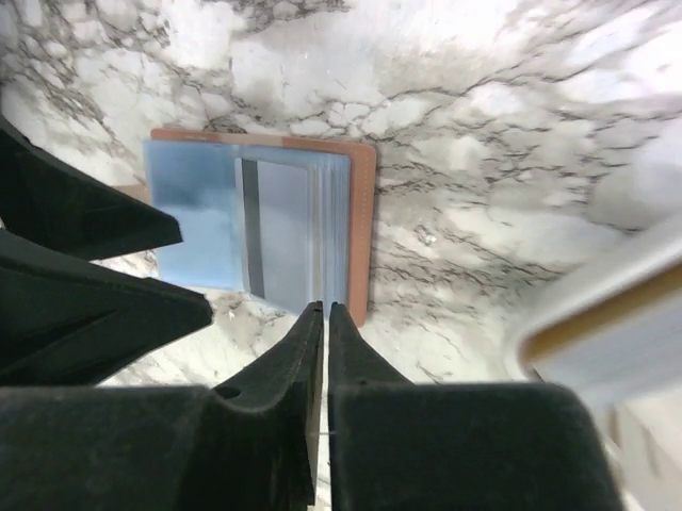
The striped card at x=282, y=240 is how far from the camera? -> approx. 236 millimeters
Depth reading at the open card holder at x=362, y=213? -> approx. 221 millimeters
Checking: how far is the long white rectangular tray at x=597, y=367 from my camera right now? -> approx. 137 millimeters
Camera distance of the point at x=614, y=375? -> approx. 136 millimeters
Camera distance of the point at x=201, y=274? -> approx. 278 millimeters
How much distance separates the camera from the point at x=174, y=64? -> approx. 256 millimeters
